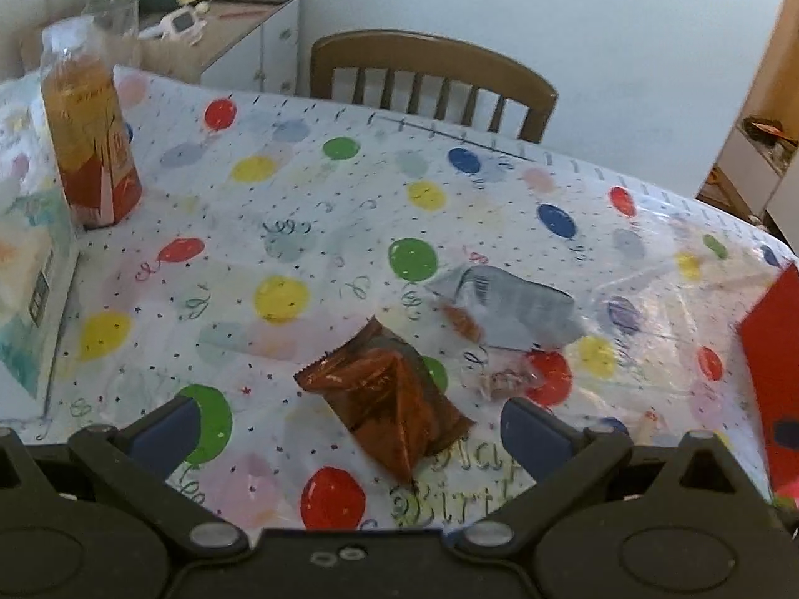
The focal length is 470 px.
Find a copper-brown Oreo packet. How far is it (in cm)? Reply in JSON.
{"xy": [375, 381], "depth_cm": 24.9}
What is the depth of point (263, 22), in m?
0.772
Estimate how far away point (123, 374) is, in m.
0.277
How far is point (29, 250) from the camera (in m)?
0.249
